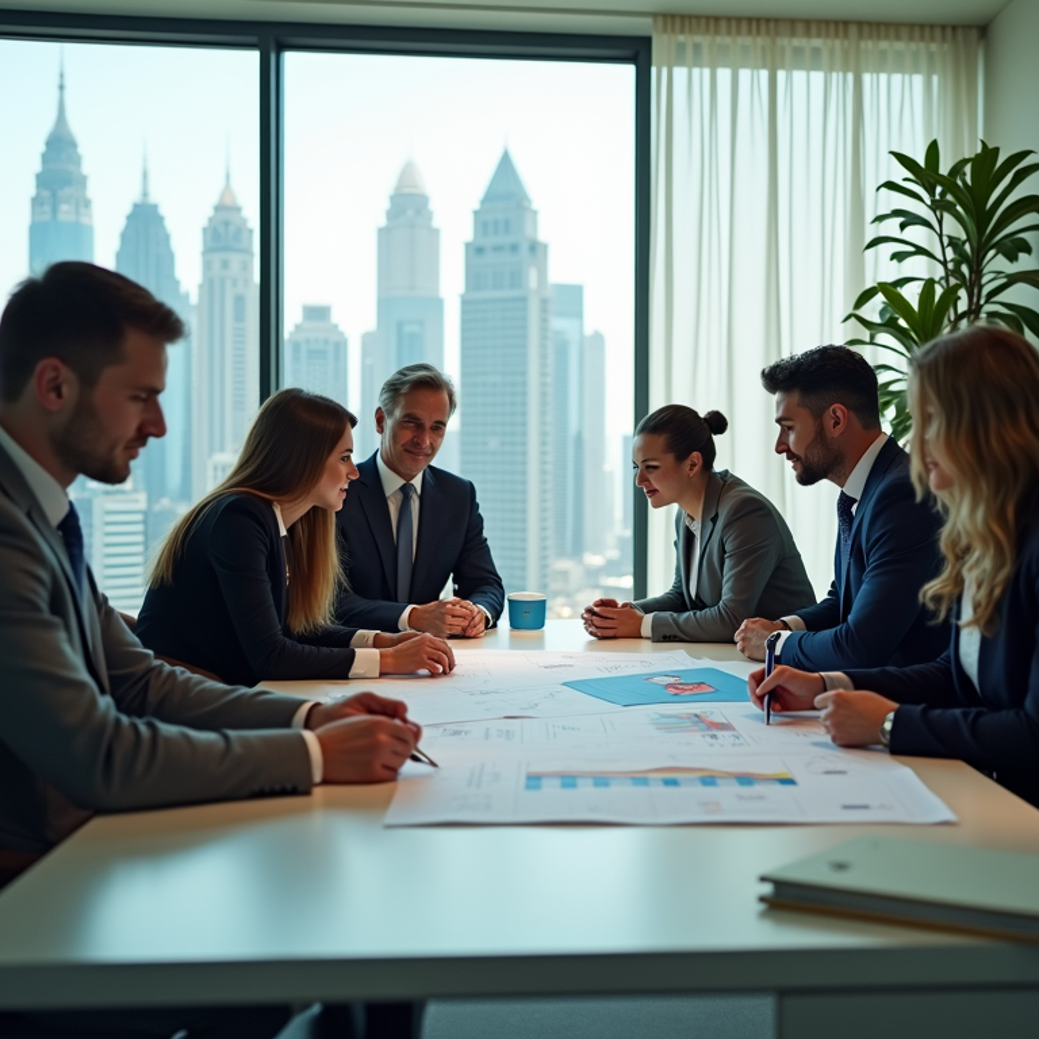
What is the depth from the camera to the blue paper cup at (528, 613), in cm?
321.1
